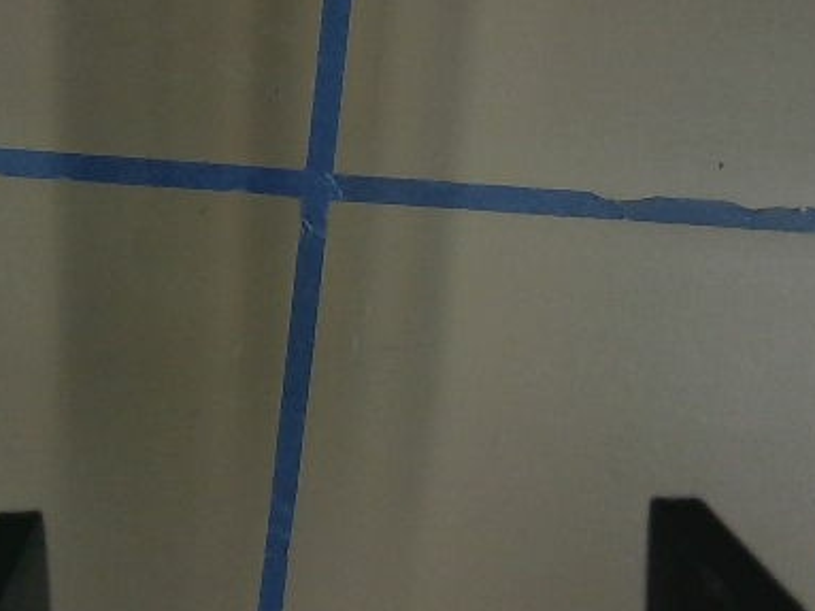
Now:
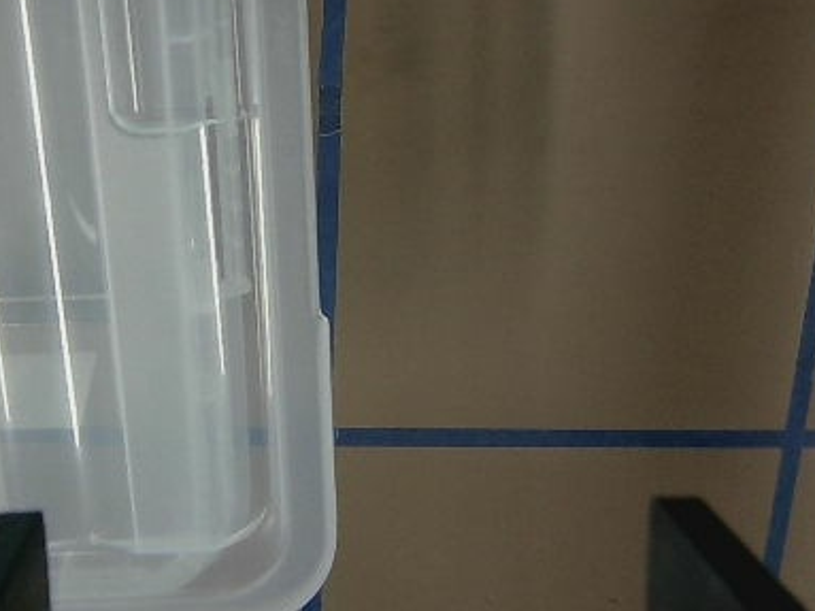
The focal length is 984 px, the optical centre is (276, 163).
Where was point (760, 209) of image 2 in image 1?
[195, 480]
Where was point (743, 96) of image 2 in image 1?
[166, 347]
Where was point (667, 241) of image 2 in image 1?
[81, 514]
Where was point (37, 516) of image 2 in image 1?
on the gripper
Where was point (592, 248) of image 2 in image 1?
out of view
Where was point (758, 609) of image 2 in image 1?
on the gripper
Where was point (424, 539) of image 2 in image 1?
out of view
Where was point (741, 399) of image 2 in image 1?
out of view
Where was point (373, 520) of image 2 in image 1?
out of view
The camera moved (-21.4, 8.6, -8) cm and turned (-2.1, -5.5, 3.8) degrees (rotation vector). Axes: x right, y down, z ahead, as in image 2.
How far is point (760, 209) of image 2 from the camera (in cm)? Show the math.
In image 1: (195, 480)
Lens distortion: small
With the camera's turn undone = (195, 480) rotated by (2.1, 5.5, -3.8) degrees = (310, 441)
Shift in x = 310 − 760 = -450 px
Pixels from centre = 310 − 276 = 34 px
Depth = (focal length × move right − pixels from centre × move ahead) / shift = (984 × (-21.4) − 34 × (-8)) / (-450) = (-21057.6 − (-272)) / (-450) = -20785.6 / (-450) = 46.2 cm
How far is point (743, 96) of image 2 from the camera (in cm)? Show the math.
In image 1: (166, 347)
Lens distortion: small
With the camera's turn undone = (166, 347) rotated by (2.1, 5.5, -3.8) degrees = (272, 313)
Shift in x = 272 − 743 = -471 px
Pixels from centre = 272 − 276 = -4 px
Depth = (focal length × move right − pixels from centre × move ahead) / shift = (984 × (-21.4) − (-4) × (-8)) / (-471) = (-21057.6 − 32) / (-471) = -21089.6 / (-471) = 44.8 cm
